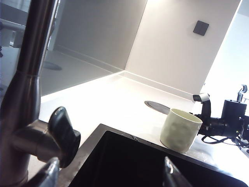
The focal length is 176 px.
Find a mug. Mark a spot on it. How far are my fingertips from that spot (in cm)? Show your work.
Where the fingertips would meet: pixel (110, 164), depth: about 9.5 cm
Mug: pixel (181, 130), depth: about 45.5 cm
Ahead = object depth - fingertip depth = 45.5 - 9.5 = 36.0 cm
Right of the fingertips: about 14.6 cm
Down from the fingertips: about 5.6 cm
Distance = sqrt(ahead^2 + right^2 + down^2) = sqrt(36.0^2 + 14.6^2 + 5.6^2) = 39.2 cm
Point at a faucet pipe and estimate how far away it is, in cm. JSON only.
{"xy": [27, 78], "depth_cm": 18.6}
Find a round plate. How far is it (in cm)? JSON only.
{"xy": [157, 107], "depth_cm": 84.0}
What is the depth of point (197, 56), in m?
1.265
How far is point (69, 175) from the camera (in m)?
0.259
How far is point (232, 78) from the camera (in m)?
3.346
